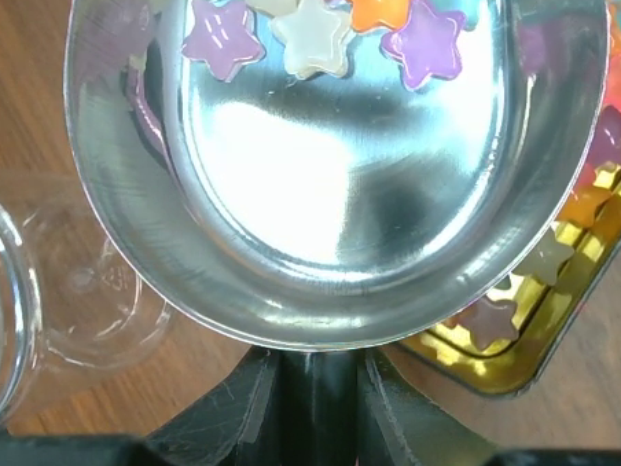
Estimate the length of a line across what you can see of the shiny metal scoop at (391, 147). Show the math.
Actual size ≈ 10.8 cm
Opposite edges: (73, 147), (585, 147)
Size in the image = 585 - 73 = 512 px
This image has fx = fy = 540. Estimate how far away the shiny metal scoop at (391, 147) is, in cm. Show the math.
Distance = focal length × actual size / size in the image = 540 × 10.8 / 512 = 11.4 cm
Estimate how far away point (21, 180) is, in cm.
24.0
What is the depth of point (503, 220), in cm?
11.5
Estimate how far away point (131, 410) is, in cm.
24.2
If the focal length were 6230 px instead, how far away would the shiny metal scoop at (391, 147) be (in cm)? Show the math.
Distance = focal length × actual size / size in the image = 6230 × 10.8 / 512 = 131.4 cm
